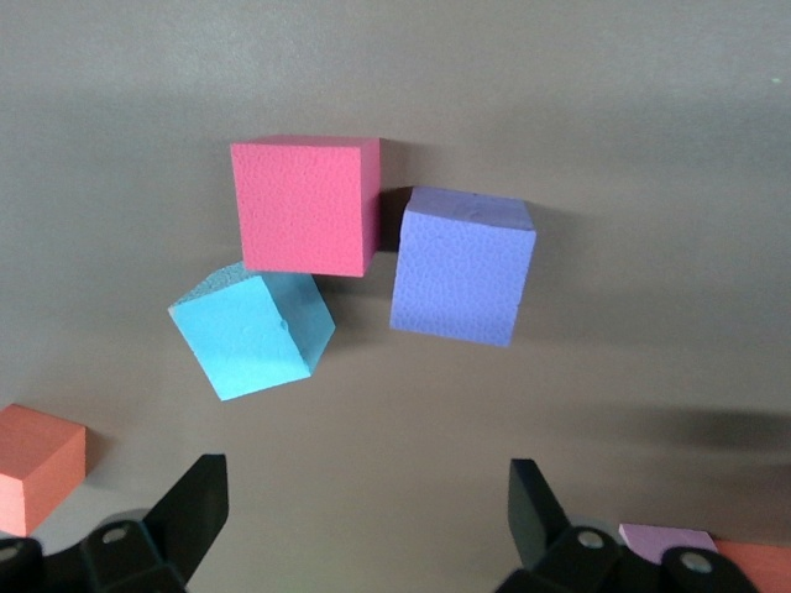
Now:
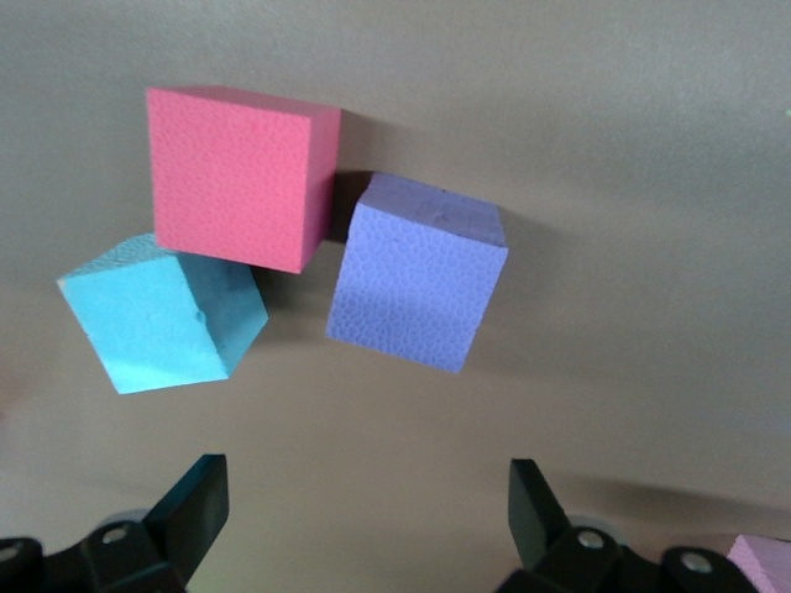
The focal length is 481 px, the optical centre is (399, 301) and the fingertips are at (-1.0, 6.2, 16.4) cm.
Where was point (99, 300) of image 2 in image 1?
[201, 321]
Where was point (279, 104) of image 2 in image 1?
[330, 141]
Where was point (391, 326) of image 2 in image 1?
[445, 311]
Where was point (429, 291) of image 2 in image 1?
[473, 276]
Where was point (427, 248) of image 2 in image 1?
[466, 240]
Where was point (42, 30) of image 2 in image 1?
[138, 114]
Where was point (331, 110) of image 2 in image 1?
[372, 140]
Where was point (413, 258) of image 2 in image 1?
[456, 250]
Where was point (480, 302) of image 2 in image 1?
[518, 280]
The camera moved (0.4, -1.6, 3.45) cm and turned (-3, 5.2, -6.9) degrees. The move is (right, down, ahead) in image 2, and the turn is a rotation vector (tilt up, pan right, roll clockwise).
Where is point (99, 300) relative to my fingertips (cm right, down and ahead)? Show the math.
Match in image 1: (201, 321)
Lens distortion: small
Without the rotation = (201, 321) rotated by (3, -5.2, 6.9) degrees = (148, 268)
Disparity in x = 148 - 99 = 49 px
Pixels from centre = 148 - 399 = -251 px
Depth = (focal length * move right - pixels from centre * move ahead) / disparity = (481 * 0.4 - (-251) * 3.45) / 49 = (192.4 - (-865.95)) / 49 = 1058.35 / 49 = 21.6 cm
Right of the camera = (x - centre x) * depth / focal length = (99 - 399) * 21.6 / 481 = -13.5 cm
Down from the camera = (y - centre y) * depth / focal length = (300 - 301) * 21.6 / 481 = 0.0 cm
From the fingertips = (right, down, depth) - fingertips = (-13.5, 0.0, 21.6) - (-1.0, 6.2, 16.4) = (-12.5, -6.2, 5.2) cm
Between the fingers? no
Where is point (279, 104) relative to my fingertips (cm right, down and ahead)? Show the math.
Match in image 1: (330, 141)
Lens distortion: small
Without the rotation = (330, 141) rotated by (3, -5.2, 6.9) degrees = (305, 100)
Disparity in x = 305 - 279 = 26 px
Pixels from centre = 305 - 399 = -94 px
Depth = (focal length * move right - pixels from centre * move ahead) / disparity = (481 * 0.4 - (-94) * 3.45) / 26 = (192.4 - (-324.3)) / 26 = 516.7 / 26 = 19.9 cm
Right of the camera = (x - centre x) * depth / focal length = (279 - 399) * 19.9 / 481 = -5.0 cm
Down from the camera = (y - centre y) * depth / focal length = (104 - 301) * 19.9 / 481 = -8.2 cm
From the fingertips = (right, down, depth) - fingertips = (-5.0, -8.2, 19.9) - (-1.0, 6.2, 16.4) = (-4.0, -14.4, 3.5) cm
Between the fingers? no
